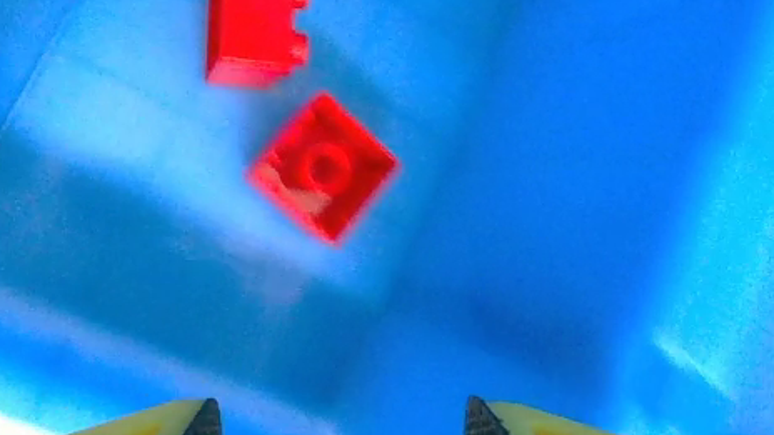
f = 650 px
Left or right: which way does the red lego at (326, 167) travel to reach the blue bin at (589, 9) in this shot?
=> Right
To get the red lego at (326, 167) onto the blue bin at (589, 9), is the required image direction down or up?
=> Up
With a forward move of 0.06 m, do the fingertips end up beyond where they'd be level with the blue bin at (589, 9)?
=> No
